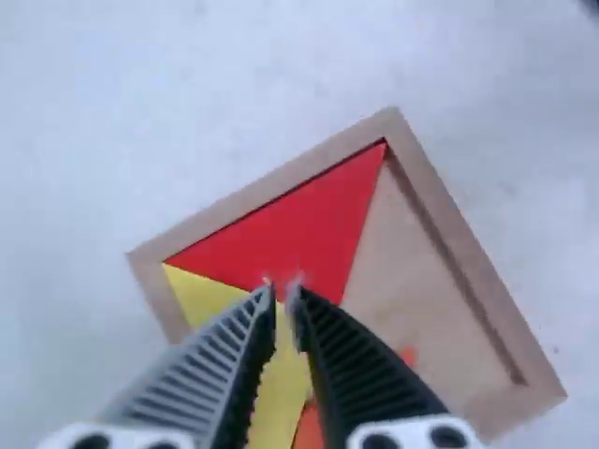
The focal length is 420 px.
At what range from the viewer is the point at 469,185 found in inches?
6.21

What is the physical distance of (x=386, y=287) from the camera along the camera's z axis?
0.520ft

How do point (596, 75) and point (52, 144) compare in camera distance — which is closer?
point (596, 75)

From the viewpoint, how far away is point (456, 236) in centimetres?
15.0

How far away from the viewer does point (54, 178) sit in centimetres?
17.7

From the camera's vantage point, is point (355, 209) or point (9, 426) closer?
point (355, 209)

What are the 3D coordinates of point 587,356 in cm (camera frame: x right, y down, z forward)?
(10.3, 4.7, 15.1)

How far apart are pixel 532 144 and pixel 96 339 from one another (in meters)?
0.18

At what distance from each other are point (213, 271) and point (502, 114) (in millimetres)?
122

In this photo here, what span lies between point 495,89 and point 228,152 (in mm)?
104

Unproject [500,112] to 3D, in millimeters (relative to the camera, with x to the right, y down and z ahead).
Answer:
(74, -42, 158)

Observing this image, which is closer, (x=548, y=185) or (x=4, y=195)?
(x=548, y=185)

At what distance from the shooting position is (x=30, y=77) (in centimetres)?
18.0

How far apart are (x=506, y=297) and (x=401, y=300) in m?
0.04

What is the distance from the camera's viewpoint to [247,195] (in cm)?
15.9

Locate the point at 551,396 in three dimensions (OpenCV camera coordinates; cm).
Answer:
(8.7, 5.9, 14.7)

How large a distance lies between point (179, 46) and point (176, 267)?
0.295 ft

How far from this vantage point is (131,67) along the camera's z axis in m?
0.17

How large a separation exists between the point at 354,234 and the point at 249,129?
59mm

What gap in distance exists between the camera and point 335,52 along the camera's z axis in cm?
16.6

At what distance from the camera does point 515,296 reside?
15.4 cm
